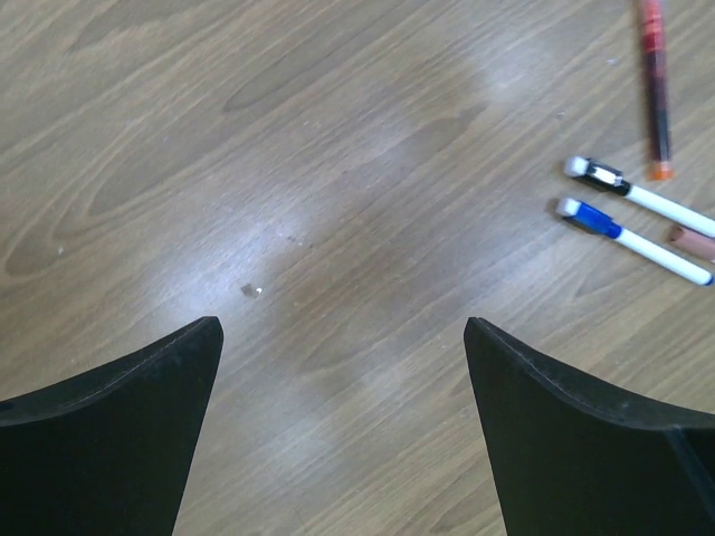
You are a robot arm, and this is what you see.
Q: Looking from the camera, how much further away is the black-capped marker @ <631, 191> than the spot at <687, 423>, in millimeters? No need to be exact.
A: 199
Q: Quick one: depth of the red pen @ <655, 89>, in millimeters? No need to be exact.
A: 259
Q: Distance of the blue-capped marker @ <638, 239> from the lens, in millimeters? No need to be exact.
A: 263
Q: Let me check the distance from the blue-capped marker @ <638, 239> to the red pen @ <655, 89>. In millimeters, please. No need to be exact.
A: 90
